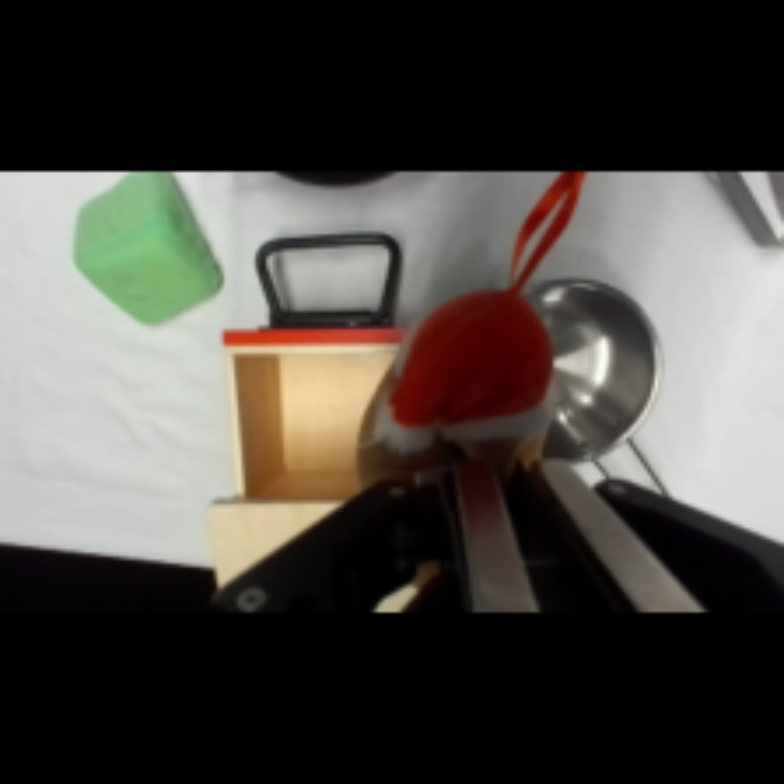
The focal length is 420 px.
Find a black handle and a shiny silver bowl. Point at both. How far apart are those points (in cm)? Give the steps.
Black handle: pixel (386, 316), depth ~ 29.9 cm
Shiny silver bowl: pixel (607, 351), depth ~ 31.8 cm
Offset in the image plane ~ 16.7 cm
Depth offset = 31.8 - 29.9 = 1.9 cm
Total distance = sqrt(offset in the image plane**2 + depth offset**2) = sqrt(16.7**2 + 1.9**2) = 16.8 cm
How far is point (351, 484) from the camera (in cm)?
32.8
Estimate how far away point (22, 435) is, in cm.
38.4
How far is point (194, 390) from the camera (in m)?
0.362
